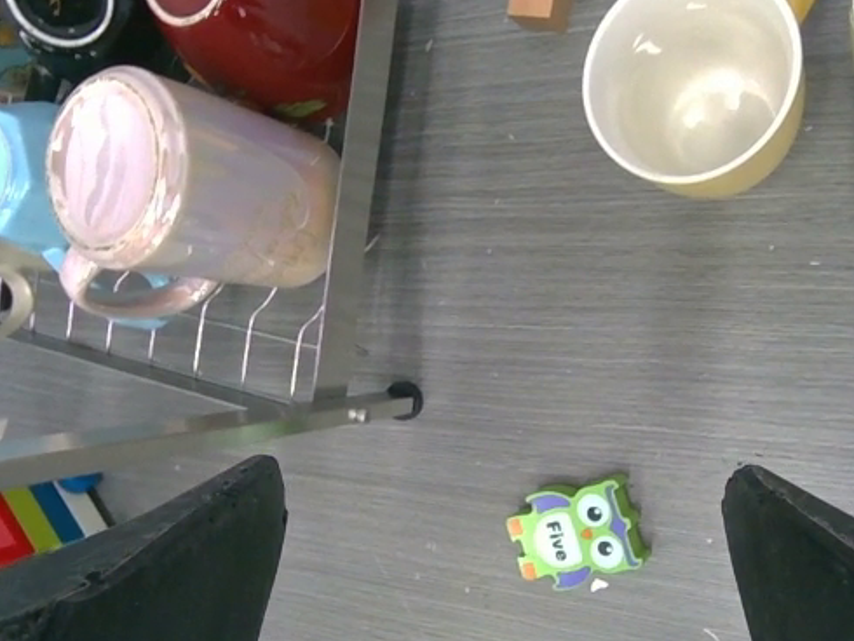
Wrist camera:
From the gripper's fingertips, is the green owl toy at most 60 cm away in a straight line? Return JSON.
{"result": true}
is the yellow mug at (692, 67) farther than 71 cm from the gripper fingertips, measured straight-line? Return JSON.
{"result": false}
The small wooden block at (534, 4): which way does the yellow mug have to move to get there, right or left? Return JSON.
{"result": "left"}
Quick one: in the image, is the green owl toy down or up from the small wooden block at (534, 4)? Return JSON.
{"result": "down"}
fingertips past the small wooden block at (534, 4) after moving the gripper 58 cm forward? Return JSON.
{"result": true}
